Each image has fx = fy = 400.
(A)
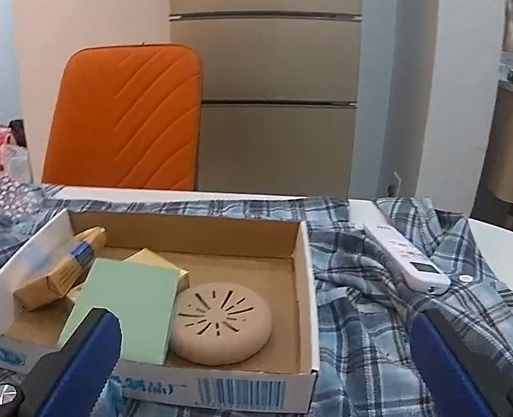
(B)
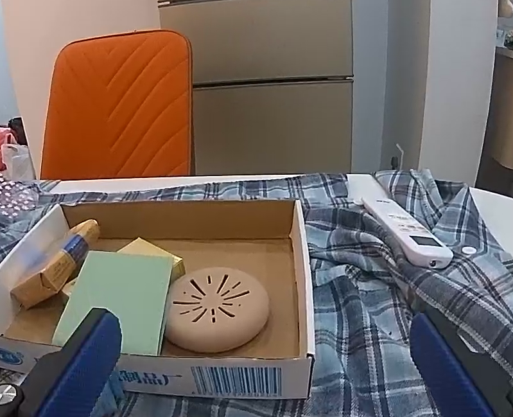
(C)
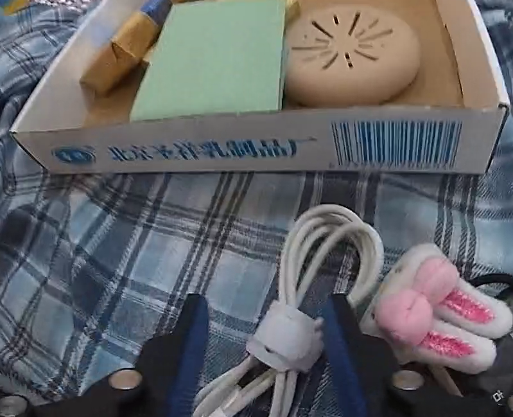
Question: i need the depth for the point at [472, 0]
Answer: 0.149 metres

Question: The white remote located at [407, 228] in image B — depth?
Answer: 0.324 metres

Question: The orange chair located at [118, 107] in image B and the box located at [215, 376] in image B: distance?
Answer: 0.583 metres

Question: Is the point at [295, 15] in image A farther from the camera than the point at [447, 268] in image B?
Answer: Yep

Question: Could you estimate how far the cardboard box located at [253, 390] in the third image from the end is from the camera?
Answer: 0.206 metres

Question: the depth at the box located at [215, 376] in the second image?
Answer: 0.203 metres

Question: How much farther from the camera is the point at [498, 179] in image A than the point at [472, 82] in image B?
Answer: 0.183 metres

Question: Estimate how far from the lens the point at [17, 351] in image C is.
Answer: 0.175 metres

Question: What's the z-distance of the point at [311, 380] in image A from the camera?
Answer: 0.200 metres

